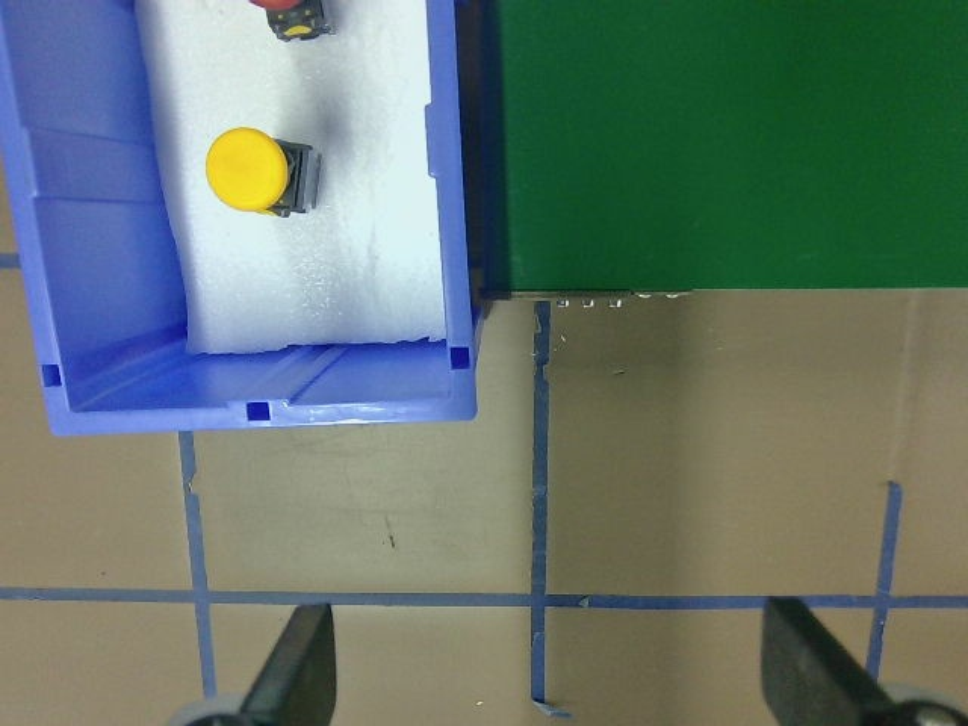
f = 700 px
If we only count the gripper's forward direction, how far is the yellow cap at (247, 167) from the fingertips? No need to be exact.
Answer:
17 cm.
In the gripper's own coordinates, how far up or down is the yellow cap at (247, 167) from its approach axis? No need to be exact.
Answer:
Move the gripper 13 cm up.
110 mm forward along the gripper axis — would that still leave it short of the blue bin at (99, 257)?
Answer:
Yes
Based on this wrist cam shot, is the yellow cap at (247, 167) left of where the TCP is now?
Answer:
Yes
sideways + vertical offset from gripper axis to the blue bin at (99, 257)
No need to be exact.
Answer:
You'd move 20 cm to the left and 9 cm up.
